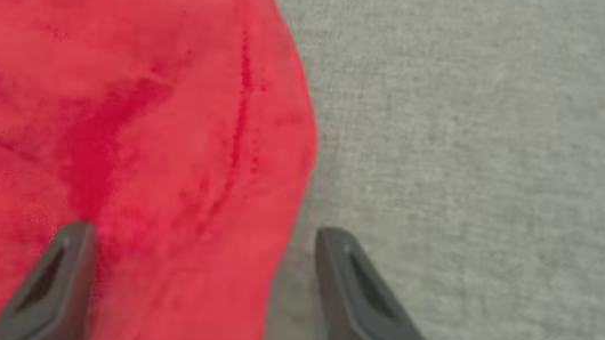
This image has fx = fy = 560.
Can you tell how far the spot at pixel 372,32 is from the camera? Give it in centimeters. Just the number.
16.1
i need the depth for the spot at pixel 107,94
Give it in centimeters. Just the number.
10.9
Checking: how far is the spot at pixel 393,256 from my camera right now? Give it in centimeters. Just the number.
11.2
Estimate how far from the lens the spot at pixel 159,211 is. Give it in centimeters. Just the number.
10.4
Tell me the distance from the viewpoint to the spot at pixel 105,57. Give it in centimeters. Just the number.
11.2
What distance is the spot at pixel 27,57 from the camera at? Give it in centimeters. Just the number.
10.5
